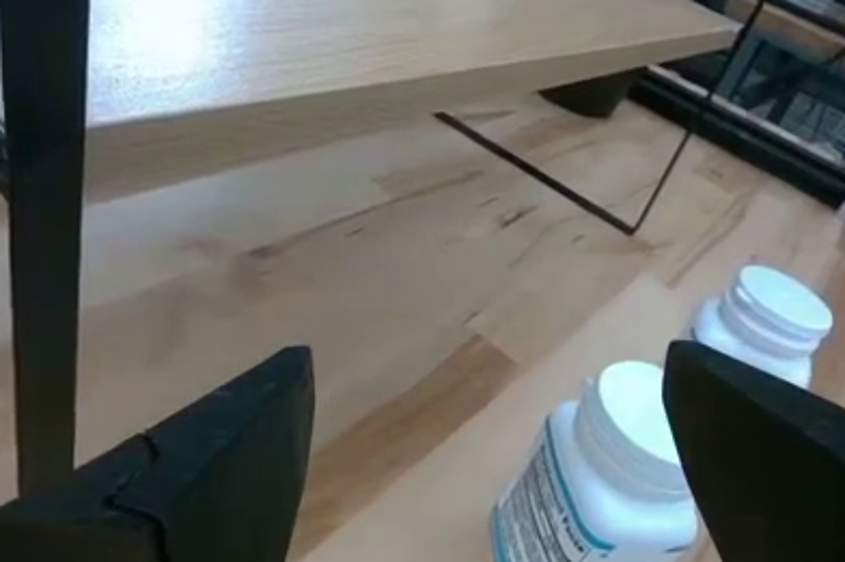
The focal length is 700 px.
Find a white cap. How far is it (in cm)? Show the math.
Pixel: (621, 412)
Opposite edges: (611, 366), (639, 495)
Size in the image = sqrt((639 - 611)**2 + (495 - 366)**2) = 132 px
Real size ~ 3.6 cm
Depth = focal length * real size / size in the image = 700 * 3.6 / 132 = 19.1 cm
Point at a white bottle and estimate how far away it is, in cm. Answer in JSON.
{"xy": [766, 321], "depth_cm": 26.9}
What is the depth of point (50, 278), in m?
0.112
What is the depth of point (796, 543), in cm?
7.4
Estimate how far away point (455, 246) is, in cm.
39.6
